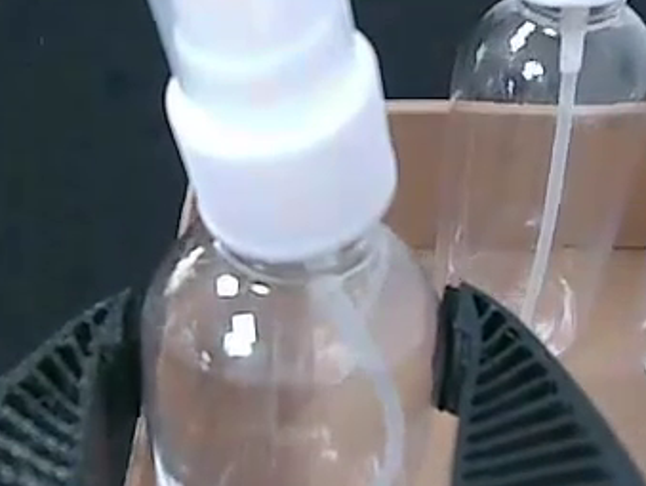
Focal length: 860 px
Input: Which one is closer up, the surface at (x=52, y=60) or the surface at (x=33, y=220)?
Output: surface at (x=33, y=220)
Input: Depth reading at the surface at (x=82, y=174)? Use centimetres. Digits only.
Output: 30.3
Input: What distance is the surface at (x=103, y=90) from the camera at? Use centimetres. Digits only.
Output: 33.3
Input: Checking: how far is the surface at (x=79, y=128) from my camera right now? Use centimetres. Digits only.
Output: 31.9
Input: Checking: how far is the surface at (x=54, y=103) from my camera right now? Use centimetres. Digits only.
Output: 32.8
Input: Distance of the surface at (x=23, y=214) from the lens? Use centimetres. Digits only.
Output: 29.1
